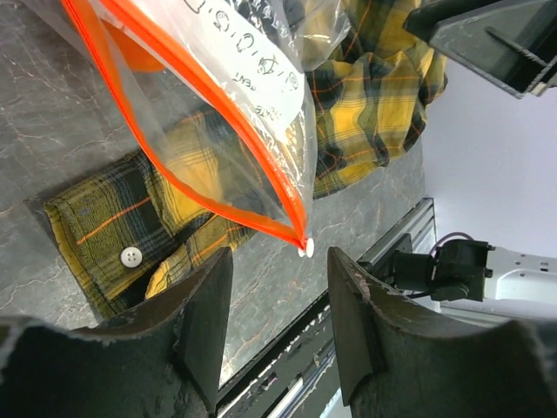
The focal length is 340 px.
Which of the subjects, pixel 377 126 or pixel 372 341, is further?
pixel 377 126

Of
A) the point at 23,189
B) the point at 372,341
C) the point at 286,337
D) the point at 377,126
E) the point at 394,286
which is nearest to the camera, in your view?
the point at 372,341

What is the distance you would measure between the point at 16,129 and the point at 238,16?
126 mm

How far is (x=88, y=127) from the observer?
7.83 inches

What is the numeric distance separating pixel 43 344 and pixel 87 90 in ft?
0.668

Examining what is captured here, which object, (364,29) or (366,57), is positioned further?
(364,29)

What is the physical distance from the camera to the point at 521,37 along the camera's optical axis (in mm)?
217

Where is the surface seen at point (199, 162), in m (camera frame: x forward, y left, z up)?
(0.257, 0.064, 0.035)

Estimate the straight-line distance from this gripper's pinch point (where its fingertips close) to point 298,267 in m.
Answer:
0.226

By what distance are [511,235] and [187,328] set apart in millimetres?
848

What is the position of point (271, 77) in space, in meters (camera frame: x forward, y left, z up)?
(0.180, 0.007, 0.069)

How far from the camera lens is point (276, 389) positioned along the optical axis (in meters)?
0.338

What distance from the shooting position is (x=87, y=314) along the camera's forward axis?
7.80 inches

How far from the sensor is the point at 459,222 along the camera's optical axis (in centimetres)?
79.8

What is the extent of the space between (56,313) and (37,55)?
140 mm

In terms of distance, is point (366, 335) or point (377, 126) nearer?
point (366, 335)

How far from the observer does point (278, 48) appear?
18.3cm

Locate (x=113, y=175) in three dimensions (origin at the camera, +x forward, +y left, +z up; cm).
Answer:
(19.9, 10.0, 1.9)

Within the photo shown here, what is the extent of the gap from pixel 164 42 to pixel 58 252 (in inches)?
5.11

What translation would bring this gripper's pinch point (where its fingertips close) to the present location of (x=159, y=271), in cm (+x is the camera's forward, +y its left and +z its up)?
(5.3, 7.2, -1.8)

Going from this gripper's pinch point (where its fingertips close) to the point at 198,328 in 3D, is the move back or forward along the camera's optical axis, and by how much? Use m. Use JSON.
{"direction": "back", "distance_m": 0.061}

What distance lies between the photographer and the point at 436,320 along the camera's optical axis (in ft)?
0.238

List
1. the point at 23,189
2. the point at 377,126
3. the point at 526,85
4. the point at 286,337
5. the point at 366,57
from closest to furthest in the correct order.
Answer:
the point at 23,189
the point at 526,85
the point at 286,337
the point at 366,57
the point at 377,126

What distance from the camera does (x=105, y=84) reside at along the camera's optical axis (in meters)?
0.207

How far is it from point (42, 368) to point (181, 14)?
14.3cm

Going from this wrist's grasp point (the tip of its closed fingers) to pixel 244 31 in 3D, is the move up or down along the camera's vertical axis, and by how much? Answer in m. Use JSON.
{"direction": "up", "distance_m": 0.105}

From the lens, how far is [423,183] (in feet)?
2.502
